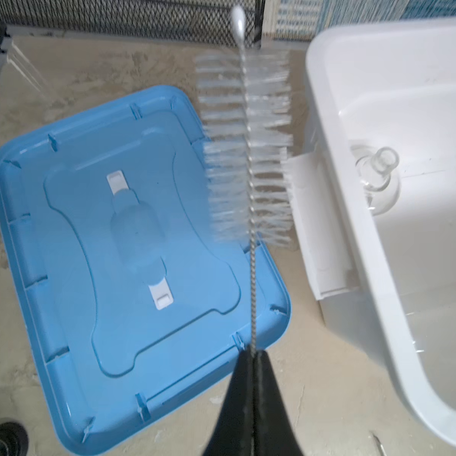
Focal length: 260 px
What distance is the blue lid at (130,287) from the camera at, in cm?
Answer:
around 27.6 centimetres
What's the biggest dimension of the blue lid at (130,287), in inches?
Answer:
around 13.3 inches
